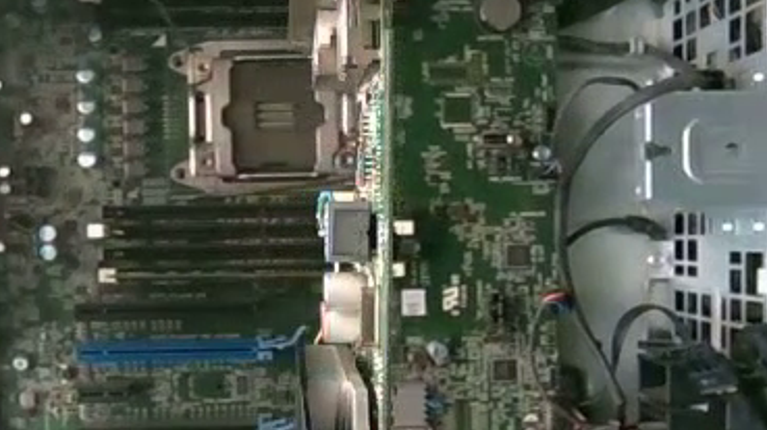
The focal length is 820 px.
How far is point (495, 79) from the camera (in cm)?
41.0
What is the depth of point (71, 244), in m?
0.407
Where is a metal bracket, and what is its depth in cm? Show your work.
Position in the image: (718, 148)
Endpoints: (743, 92), (748, 204)
Span in pixels = √((748 − 743)² + (204 − 92)²) = 112 px
Real span ≈ 4.6 cm
Distance = focal length × real span / span in pixels = 820 × 4.6 / 112 = 33.7 cm
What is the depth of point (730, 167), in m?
0.333
